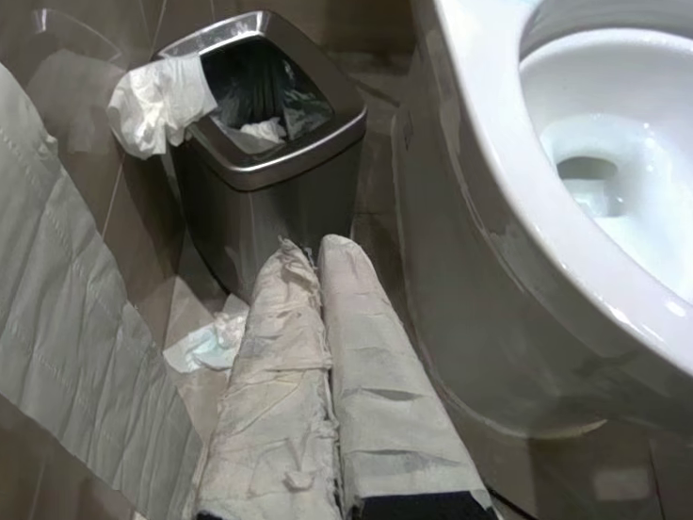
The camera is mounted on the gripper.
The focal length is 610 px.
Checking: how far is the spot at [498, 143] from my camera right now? about 46.6 cm
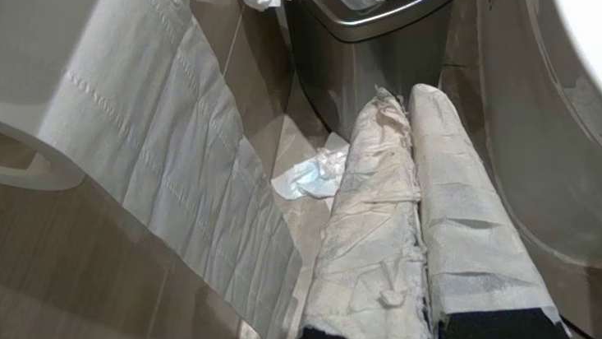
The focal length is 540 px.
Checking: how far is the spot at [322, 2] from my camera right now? about 60.5 cm
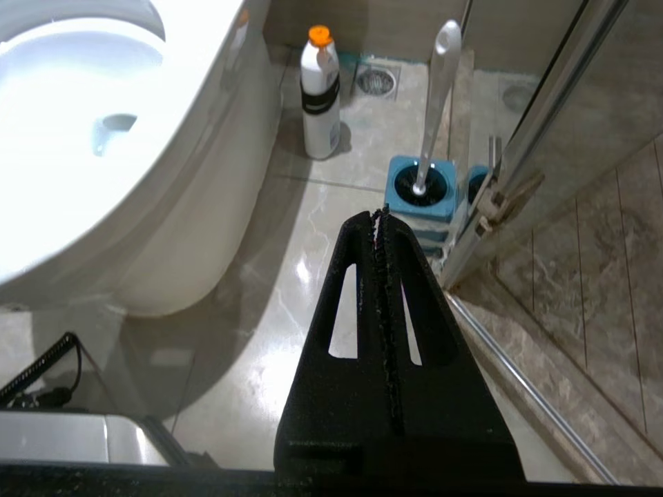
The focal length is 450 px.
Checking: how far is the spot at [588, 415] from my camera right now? about 63.6 cm
